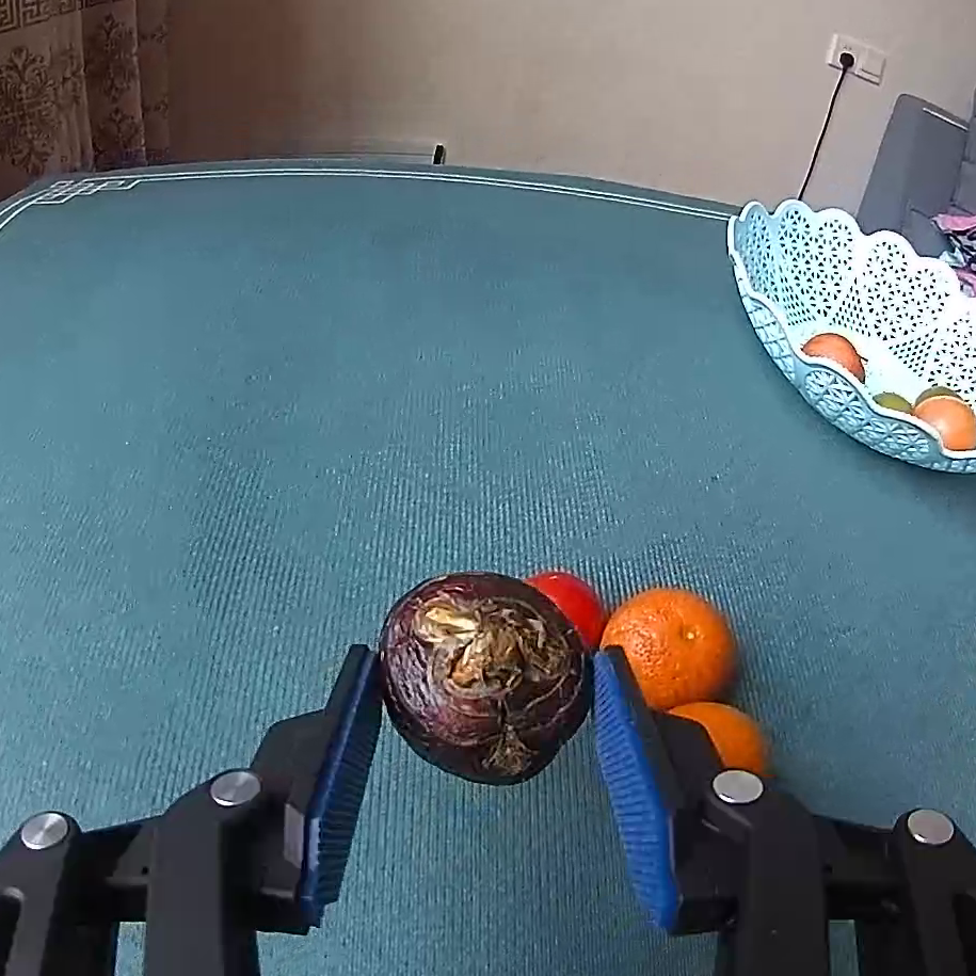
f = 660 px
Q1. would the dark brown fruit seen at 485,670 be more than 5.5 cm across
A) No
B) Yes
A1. A)

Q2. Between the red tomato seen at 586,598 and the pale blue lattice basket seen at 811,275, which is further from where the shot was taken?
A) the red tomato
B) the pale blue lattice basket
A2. B)

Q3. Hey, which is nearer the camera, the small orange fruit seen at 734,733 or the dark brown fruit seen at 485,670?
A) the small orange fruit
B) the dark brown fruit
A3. B)

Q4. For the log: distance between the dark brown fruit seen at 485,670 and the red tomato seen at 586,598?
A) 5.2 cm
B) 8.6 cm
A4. B)

